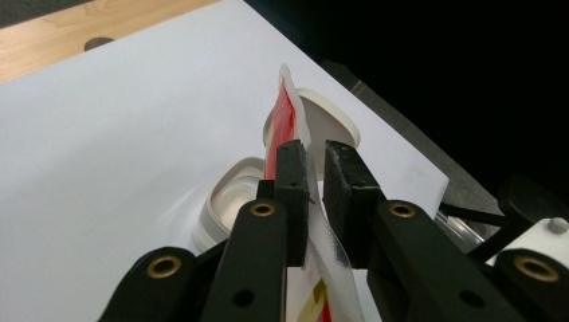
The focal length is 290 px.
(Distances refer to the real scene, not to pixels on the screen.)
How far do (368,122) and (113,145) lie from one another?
14.64 inches

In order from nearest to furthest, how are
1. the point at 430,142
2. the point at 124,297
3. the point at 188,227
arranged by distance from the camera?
the point at 124,297 < the point at 188,227 < the point at 430,142

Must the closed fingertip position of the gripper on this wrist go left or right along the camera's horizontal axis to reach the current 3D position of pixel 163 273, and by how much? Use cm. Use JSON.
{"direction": "left", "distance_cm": 3.5}

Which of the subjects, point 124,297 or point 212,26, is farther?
point 212,26

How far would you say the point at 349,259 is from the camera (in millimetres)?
83

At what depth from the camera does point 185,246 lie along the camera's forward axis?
11.74 inches

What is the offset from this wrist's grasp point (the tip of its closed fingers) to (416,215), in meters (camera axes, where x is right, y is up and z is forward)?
(0.023, -0.011, -0.040)

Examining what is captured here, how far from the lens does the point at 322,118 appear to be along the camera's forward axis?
0.216m

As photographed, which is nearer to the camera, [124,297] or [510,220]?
[124,297]

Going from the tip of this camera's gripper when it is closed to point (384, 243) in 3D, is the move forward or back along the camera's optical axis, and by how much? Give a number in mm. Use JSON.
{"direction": "back", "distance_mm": 43}

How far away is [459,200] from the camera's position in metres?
1.516

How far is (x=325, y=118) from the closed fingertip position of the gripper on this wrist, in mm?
110

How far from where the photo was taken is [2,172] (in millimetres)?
270

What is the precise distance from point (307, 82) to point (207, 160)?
0.224 meters

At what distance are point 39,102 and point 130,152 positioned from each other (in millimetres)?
108

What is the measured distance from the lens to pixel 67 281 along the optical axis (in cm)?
25.1

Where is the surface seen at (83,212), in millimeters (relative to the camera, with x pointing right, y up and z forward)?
(-194, -50, 279)

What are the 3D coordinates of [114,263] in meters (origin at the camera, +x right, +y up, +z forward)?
(-0.158, -0.095, 0.269)

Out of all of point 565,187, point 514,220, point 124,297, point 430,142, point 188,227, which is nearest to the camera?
point 124,297

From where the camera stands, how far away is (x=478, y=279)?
0.173 feet

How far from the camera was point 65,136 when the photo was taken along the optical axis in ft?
1.001

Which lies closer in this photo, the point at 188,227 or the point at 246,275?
the point at 246,275

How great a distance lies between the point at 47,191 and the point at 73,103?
0.105 metres

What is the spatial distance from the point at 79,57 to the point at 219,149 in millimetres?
204

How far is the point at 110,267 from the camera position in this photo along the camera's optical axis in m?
0.267

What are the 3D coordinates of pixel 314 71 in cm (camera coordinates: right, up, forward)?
(5.1, 15.3, 49.8)
